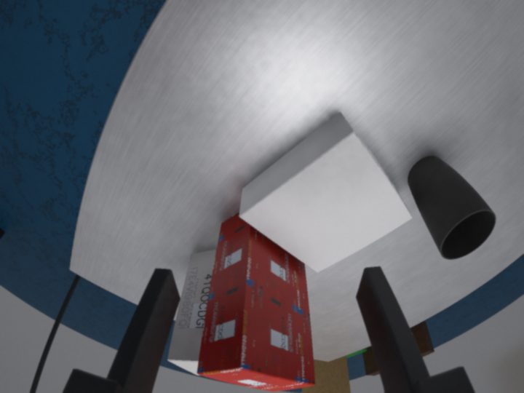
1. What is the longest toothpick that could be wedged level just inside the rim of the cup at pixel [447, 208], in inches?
2.0 in
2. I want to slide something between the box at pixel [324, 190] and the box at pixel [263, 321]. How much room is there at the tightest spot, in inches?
0.2 in
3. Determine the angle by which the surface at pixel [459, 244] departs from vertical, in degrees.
0 deg
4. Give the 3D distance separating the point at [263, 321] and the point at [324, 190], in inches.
3.9 in
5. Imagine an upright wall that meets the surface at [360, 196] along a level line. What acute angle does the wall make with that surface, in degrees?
90 deg
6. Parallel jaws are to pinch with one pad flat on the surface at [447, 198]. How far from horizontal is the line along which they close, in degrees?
1 deg
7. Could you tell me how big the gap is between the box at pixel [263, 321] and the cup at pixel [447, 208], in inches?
4.7 in
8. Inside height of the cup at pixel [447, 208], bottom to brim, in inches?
3.1 in
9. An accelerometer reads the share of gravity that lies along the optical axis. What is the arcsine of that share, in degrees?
52 deg
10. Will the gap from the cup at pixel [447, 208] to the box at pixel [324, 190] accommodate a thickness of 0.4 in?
no
